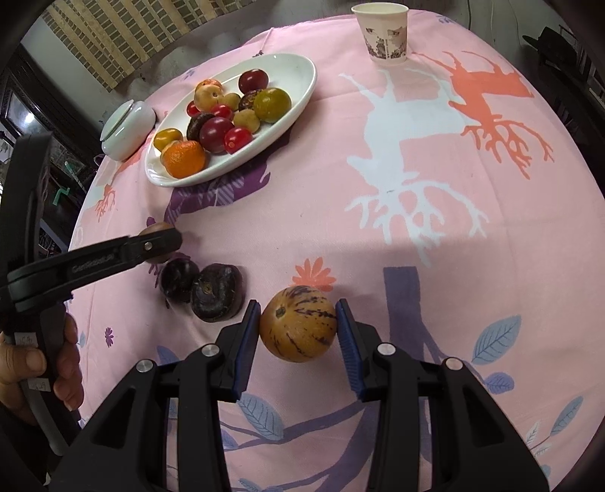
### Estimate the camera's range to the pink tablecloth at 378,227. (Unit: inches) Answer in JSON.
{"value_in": 6.3}

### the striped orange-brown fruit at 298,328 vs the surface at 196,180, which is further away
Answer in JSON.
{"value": "surface at 196,180"}

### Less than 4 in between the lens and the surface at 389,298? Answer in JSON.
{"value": false}

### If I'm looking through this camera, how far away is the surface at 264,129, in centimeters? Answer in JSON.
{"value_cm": 22.9}

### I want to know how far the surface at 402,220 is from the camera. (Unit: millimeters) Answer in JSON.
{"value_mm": 156}

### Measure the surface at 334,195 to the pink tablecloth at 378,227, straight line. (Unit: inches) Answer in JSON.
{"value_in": 1.8}

